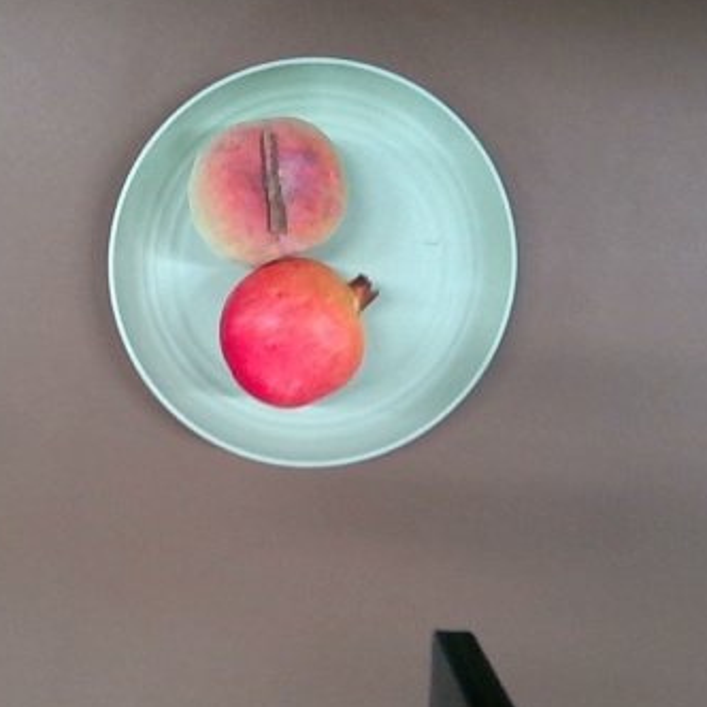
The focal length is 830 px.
> how far left right up down to get on the plate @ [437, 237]
Give it in mm.
Right 121 mm; up 87 mm
> Measured only along the gripper's pointing direction, how far away from the fingertips is the plate? Give it in mm.
About 321 mm
